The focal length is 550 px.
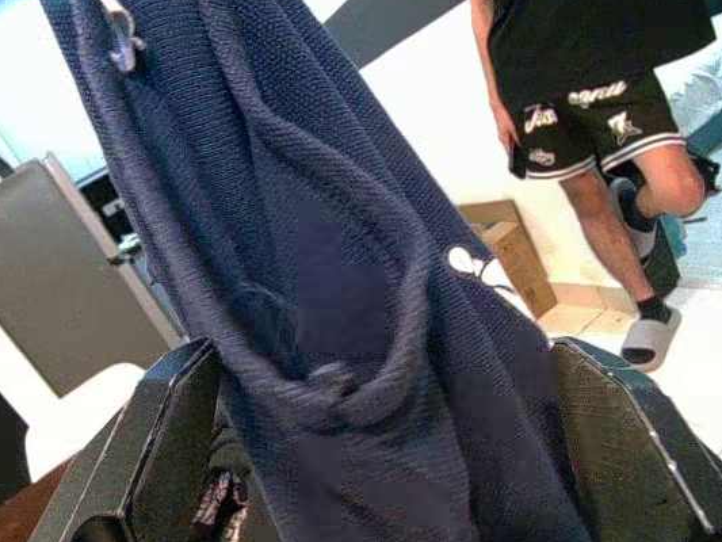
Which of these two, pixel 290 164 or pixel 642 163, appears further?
pixel 642 163

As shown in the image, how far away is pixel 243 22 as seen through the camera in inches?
3.93

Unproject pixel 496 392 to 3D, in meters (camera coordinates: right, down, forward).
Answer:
(0.024, 0.022, 0.099)

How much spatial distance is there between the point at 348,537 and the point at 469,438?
29 mm

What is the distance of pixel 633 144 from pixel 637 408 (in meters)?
1.244

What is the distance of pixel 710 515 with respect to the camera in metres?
0.066

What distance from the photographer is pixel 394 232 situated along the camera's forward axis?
96 millimetres

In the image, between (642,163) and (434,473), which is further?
(642,163)

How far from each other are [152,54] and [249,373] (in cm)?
5.9

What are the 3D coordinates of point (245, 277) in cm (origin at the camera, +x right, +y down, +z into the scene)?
(-2.2, 0.1, 10.2)

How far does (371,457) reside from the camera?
3.72 inches

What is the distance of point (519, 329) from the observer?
109 millimetres

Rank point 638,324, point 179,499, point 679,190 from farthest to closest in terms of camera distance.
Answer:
point 638,324 → point 679,190 → point 179,499

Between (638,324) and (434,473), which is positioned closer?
(434,473)

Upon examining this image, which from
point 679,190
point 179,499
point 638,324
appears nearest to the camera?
point 179,499

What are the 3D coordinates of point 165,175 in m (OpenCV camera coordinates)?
(-0.036, -0.017, 0.100)

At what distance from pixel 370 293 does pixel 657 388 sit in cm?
4.8

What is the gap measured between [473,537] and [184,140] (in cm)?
9.0

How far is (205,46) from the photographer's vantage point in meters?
0.099

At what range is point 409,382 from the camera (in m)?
0.091

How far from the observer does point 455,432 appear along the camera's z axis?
3.90 inches

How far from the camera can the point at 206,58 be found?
0.325ft

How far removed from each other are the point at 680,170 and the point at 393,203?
1210mm
